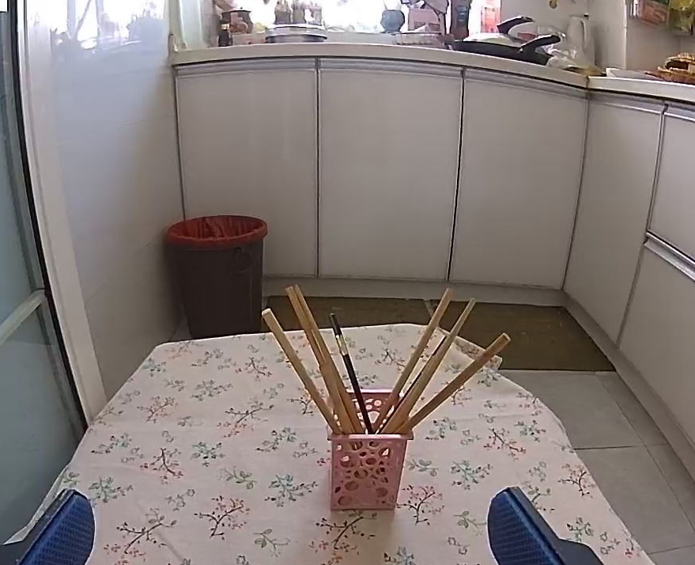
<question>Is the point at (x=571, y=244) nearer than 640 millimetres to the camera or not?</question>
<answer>no</answer>
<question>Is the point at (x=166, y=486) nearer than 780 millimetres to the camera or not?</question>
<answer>yes</answer>
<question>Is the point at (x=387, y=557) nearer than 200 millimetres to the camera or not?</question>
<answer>no</answer>
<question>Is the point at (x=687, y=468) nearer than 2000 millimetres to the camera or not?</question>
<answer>yes</answer>
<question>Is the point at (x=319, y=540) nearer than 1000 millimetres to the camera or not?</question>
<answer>yes</answer>
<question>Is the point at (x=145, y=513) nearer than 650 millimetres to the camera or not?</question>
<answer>yes</answer>
